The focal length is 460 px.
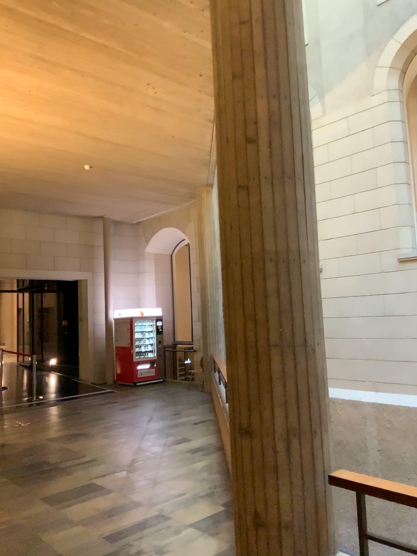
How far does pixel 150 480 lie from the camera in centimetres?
473

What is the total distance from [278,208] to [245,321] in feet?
1.98

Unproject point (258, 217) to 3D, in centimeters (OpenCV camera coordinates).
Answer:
(26, -28, 237)

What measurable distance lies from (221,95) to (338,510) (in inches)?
93.0

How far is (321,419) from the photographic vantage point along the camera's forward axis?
230 centimetres

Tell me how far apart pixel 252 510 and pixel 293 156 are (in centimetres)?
180

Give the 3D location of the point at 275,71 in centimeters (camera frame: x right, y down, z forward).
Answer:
(36, -106, 244)

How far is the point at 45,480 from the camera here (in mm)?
4832

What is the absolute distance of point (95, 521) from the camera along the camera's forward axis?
12.8 ft

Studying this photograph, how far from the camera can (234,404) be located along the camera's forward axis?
7.91ft

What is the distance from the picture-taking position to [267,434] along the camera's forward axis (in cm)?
227

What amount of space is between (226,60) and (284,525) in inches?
95.3

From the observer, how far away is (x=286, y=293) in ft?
7.62

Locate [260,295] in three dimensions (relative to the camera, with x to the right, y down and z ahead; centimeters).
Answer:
(27, 12, 234)

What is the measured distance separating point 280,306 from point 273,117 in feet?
3.22

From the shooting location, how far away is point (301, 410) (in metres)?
2.28

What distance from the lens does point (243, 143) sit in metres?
2.44
